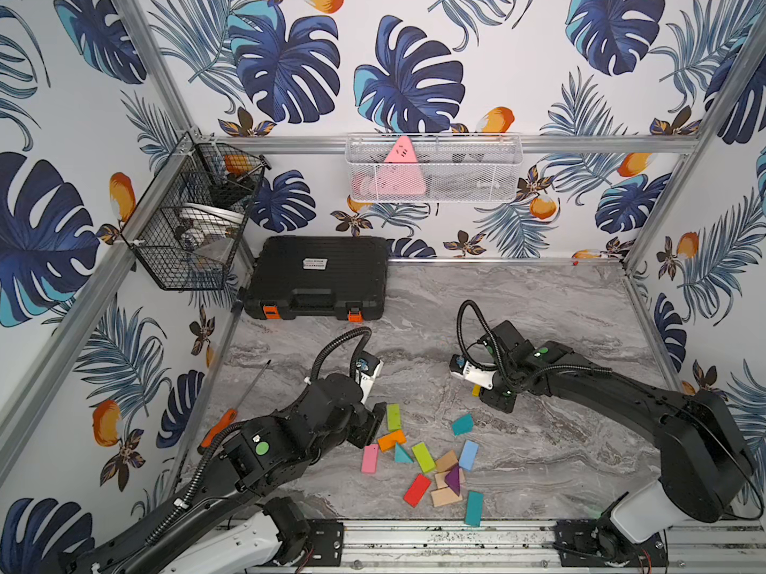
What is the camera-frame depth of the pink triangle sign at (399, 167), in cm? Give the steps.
Opposite edges: (399, 140), (399, 194)
Actual span ≈ 11.9 cm
Apparent span = 194 − 140 = 54 px
Focal length ≈ 400 px
Distance = focal length × actual span / apparent span = 400 × 11.9 / 54 = 88.1 cm
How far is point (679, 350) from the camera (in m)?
1.044
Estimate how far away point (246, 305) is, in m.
1.055
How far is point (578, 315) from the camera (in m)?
1.115
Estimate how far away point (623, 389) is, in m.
0.529
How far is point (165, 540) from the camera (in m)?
0.426
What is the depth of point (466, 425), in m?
0.914
